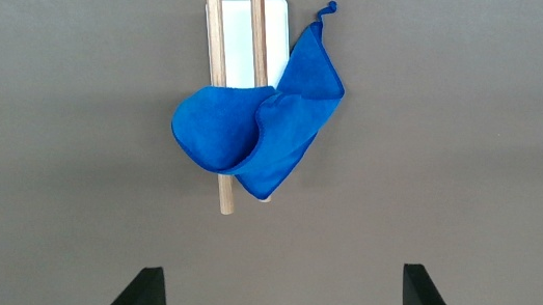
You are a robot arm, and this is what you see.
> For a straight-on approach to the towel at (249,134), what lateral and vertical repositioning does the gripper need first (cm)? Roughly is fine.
Left by 6 centimeters; up by 2 centimeters
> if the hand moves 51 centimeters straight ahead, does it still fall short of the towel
Nope
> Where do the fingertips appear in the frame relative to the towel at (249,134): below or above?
Below
